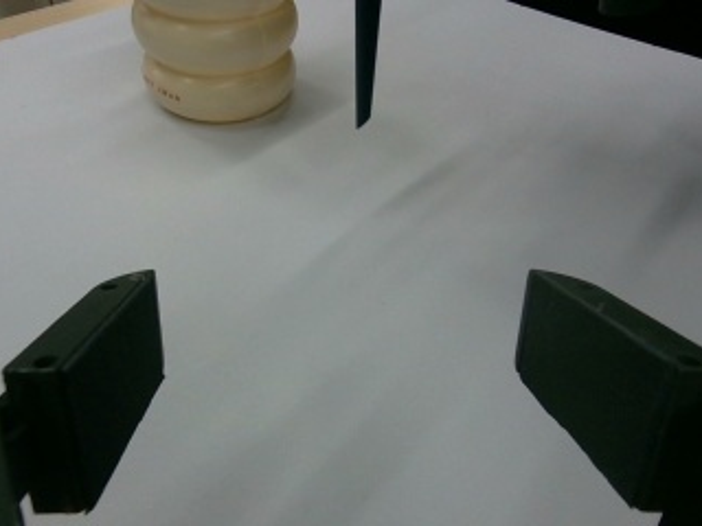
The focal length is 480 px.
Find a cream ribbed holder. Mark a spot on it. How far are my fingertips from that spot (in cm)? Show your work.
Where the fingertips would meet: at (343, 294), depth ≈ 11.4 cm
Cream ribbed holder: at (216, 69), depth ≈ 28.0 cm
Forward = object depth - fingertip depth = 28.0 - 11.4 = 16.6 cm
Right of the fingertips ≈ -6.1 cm
Down from the fingertips ≈ -12.2 cm
Straight-line distance = √(forward² + right² + down²) = √(16.6² + (-6.1)² + (-12.2)²) = 21.5 cm
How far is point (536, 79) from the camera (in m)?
0.38
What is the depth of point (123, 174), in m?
0.28
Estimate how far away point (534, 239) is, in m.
0.26
